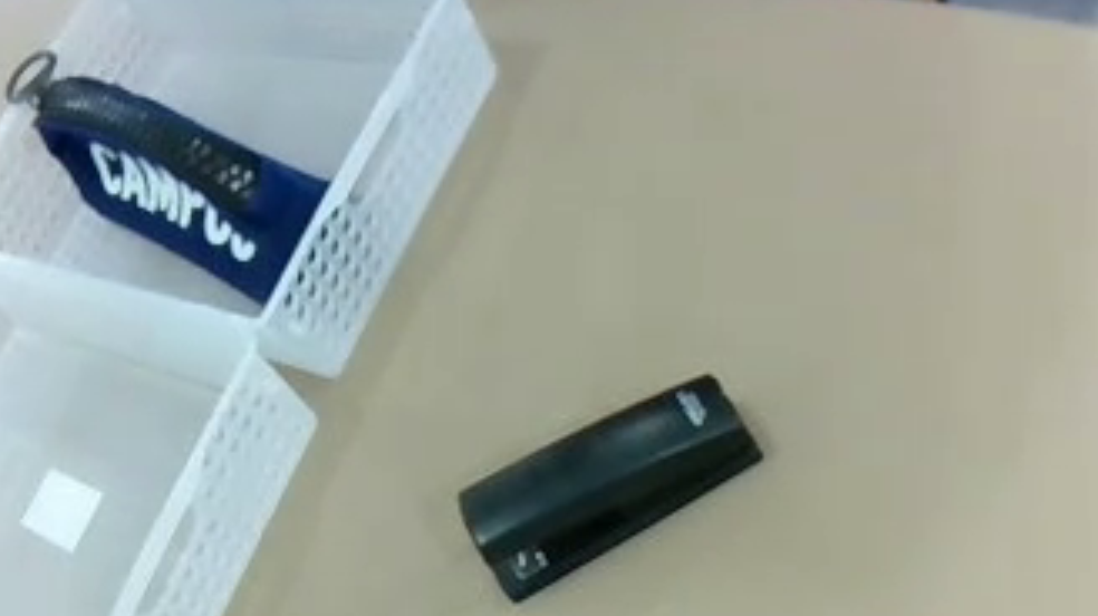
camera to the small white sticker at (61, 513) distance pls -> 64.6 centimeters
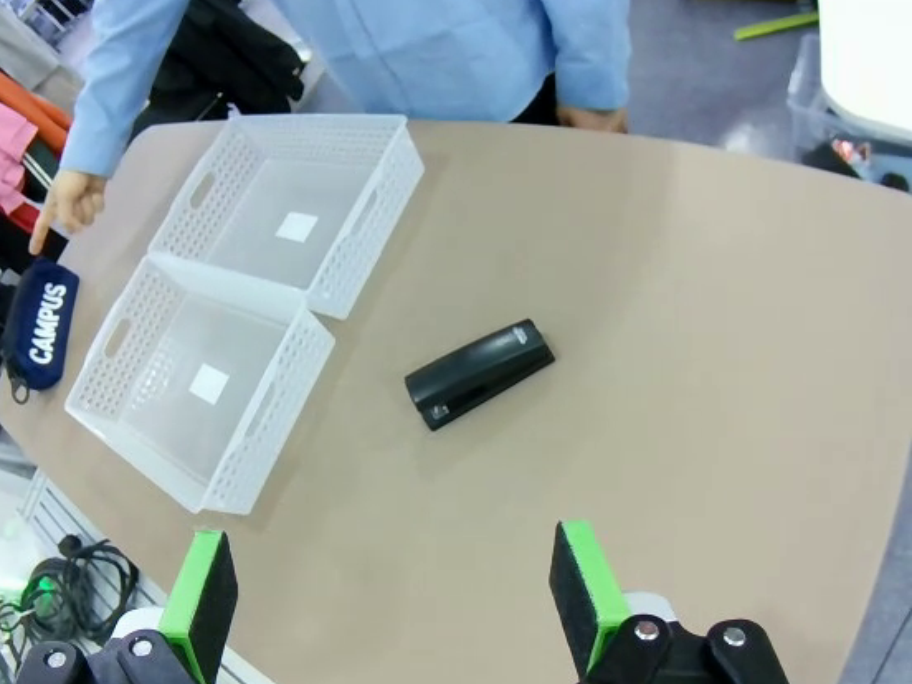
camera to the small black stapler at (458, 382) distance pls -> 45.8 centimeters
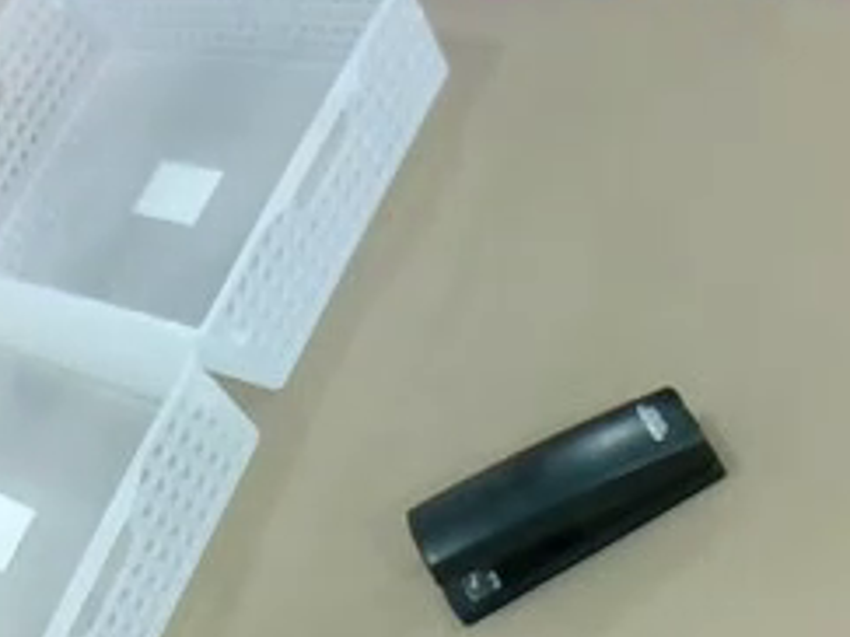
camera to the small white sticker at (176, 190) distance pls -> 67.9 centimeters
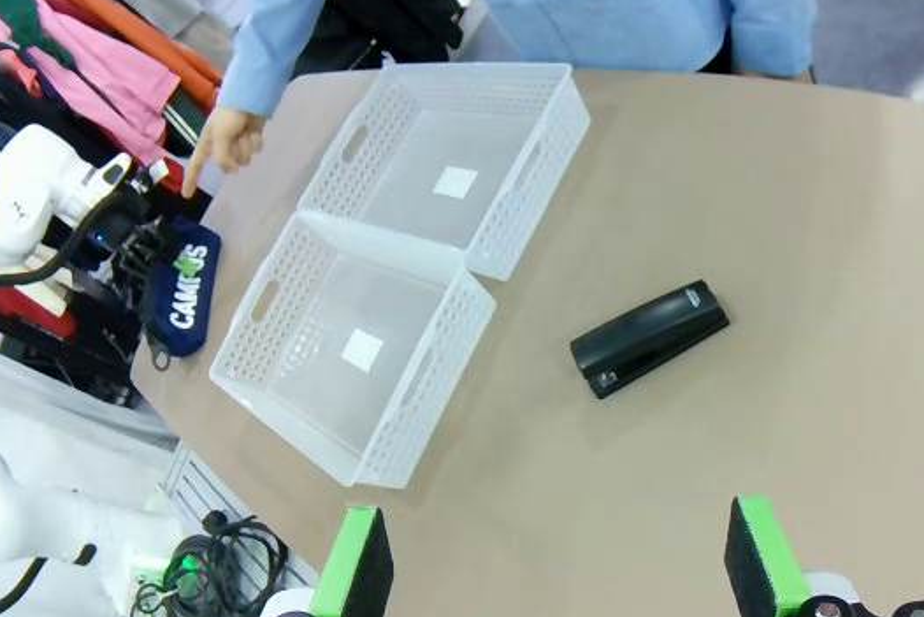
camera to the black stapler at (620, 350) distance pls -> 45.9 centimeters
